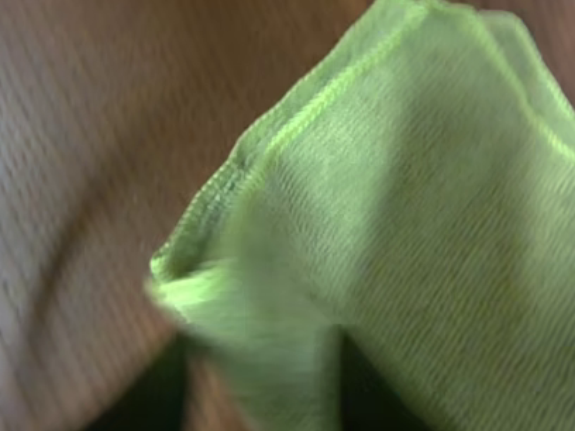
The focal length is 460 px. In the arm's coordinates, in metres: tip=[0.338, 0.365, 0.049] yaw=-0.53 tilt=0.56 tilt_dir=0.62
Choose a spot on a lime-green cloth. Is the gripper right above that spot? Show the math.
Lime-green cloth: pixel (416, 214)
Where the gripper would land: (223, 318)
Error right in the image ≈ 0.065 m
Error up in the image ≈ 0.032 m
Image right, in the arm's axes = (cos(yaw), sin(yaw)) = (cos(-0.53), sin(-0.53)) = (0.863, -0.506)
Image up, in the arm's axes = (-sin(yaw), cos(yaw)) = (0.506, 0.863)
Move = error right · image right + error up · image up = 0.065 · (0.863, -0.506) + 0.032 · (0.506, 0.863) = (0.072, -0.005) m
Target = tip + move = (0.338, 0.365) + (0.072, -0.005) = (0.410, 0.360) m
Distance to move = √(0.072² + (-0.005)²) = 0.072 m
Lined up (within 0.02 m)? 0.072 ≥ 0.02, so no
